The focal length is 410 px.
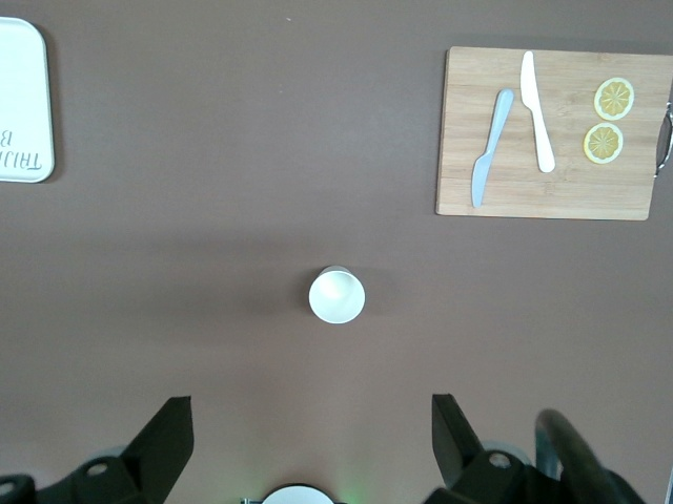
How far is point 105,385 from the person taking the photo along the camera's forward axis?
0.662 m

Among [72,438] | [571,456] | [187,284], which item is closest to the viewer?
[571,456]

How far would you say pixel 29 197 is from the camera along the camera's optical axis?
1.981 feet

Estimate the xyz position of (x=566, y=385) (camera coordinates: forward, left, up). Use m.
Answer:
(0.687, -0.387, -0.225)

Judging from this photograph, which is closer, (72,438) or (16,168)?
(16,168)

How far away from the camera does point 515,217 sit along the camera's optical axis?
631 millimetres

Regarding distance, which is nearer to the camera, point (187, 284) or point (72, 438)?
point (187, 284)

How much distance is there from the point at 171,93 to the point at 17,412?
577 mm

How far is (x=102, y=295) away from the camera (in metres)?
0.634

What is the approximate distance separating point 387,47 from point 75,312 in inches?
24.65

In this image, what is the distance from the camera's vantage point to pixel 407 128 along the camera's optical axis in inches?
23.74

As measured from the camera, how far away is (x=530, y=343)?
0.670m

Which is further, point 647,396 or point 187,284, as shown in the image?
point 647,396

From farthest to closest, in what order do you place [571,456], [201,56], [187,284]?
[187,284]
[201,56]
[571,456]

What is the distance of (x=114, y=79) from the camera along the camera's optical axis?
0.578 metres

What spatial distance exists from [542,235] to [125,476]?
659 millimetres

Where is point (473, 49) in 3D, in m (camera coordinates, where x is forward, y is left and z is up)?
(0.580, -0.194, 0.293)

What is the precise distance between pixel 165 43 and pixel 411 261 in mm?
481

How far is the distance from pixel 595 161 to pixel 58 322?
0.874 m

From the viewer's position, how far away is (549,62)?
1.926 feet

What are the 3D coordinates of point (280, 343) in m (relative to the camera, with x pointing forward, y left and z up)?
(0.658, 0.095, -0.146)

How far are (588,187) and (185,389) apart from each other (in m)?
0.717

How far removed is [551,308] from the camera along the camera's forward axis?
66.0cm
